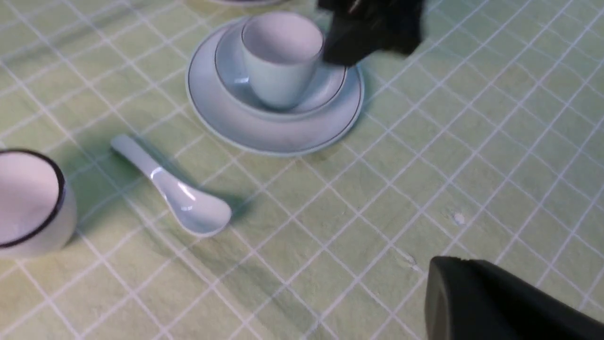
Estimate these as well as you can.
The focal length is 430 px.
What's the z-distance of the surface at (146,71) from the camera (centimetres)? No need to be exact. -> 44 centimetres
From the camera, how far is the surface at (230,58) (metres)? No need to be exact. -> 0.43 metres
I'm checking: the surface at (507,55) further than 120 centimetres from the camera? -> No
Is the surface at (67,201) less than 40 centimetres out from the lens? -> Yes
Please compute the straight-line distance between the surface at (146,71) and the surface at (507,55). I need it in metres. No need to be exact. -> 0.42 metres
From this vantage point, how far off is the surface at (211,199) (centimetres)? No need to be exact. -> 37 centimetres
